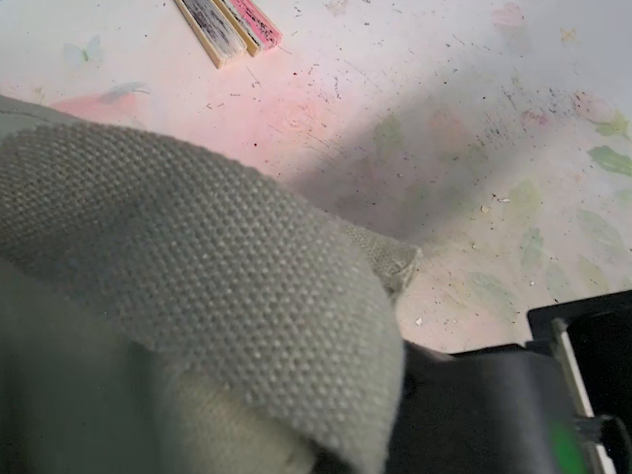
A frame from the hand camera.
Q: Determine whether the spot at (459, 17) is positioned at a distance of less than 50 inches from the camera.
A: yep
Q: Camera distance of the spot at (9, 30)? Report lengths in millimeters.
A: 427
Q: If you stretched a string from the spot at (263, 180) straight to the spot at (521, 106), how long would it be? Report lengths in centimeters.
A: 54.0
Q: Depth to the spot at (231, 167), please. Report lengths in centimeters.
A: 6.8
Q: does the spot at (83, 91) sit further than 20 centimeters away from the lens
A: yep
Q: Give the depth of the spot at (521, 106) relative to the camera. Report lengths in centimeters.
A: 55.1
